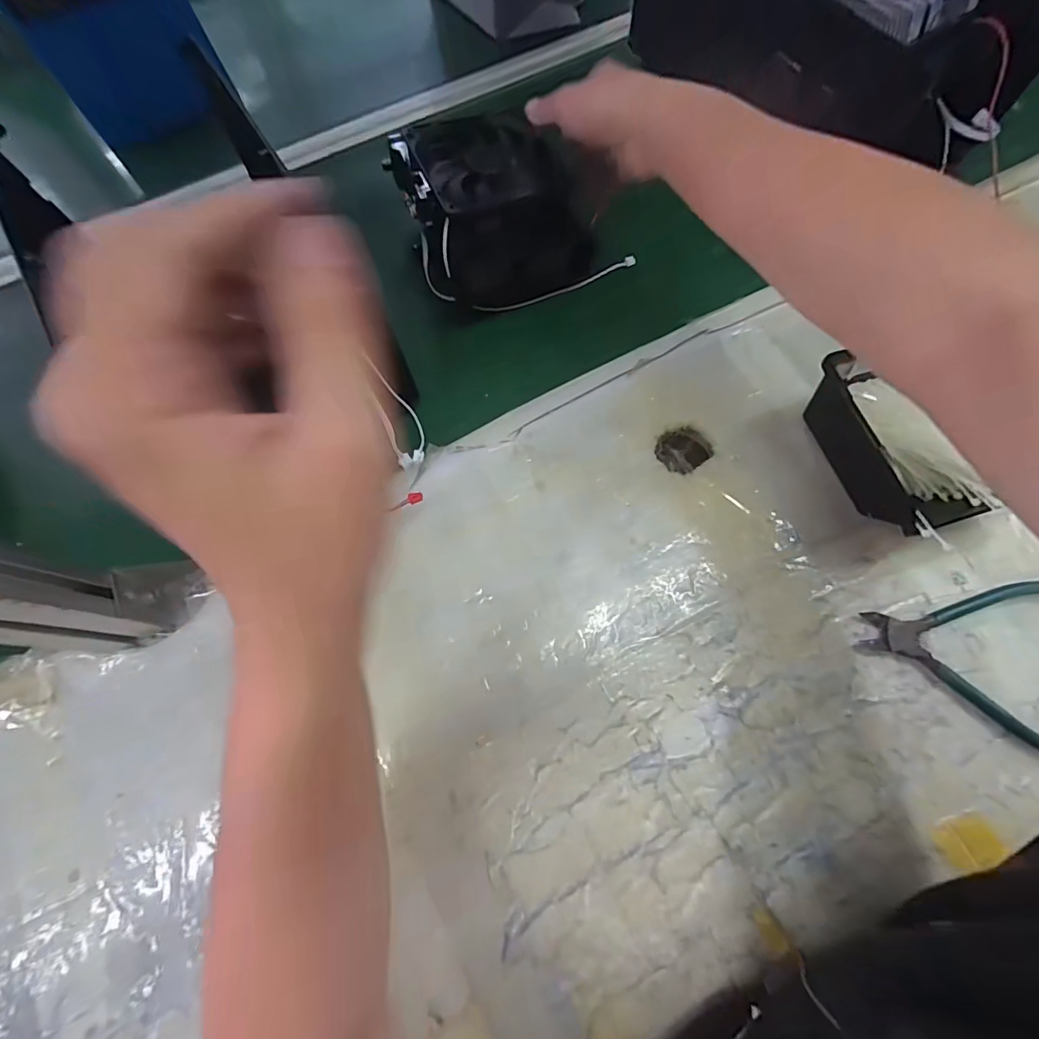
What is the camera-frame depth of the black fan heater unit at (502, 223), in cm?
43.6
